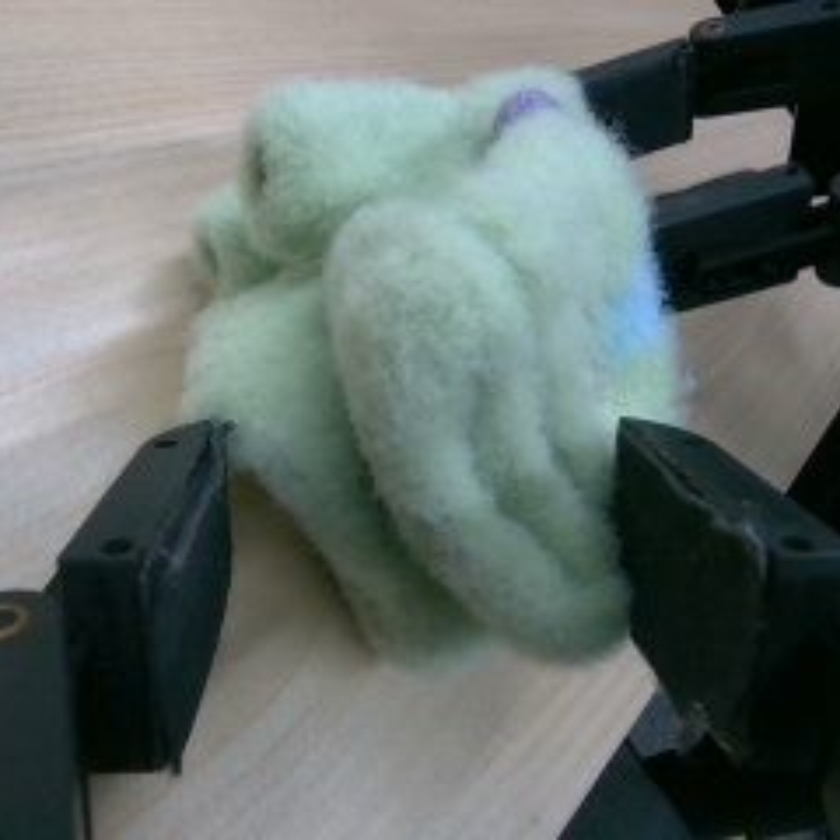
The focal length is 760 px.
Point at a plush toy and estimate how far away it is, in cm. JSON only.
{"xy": [432, 330], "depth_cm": 8.3}
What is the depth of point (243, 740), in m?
0.11
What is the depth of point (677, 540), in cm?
7.9
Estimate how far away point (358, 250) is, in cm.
8.7
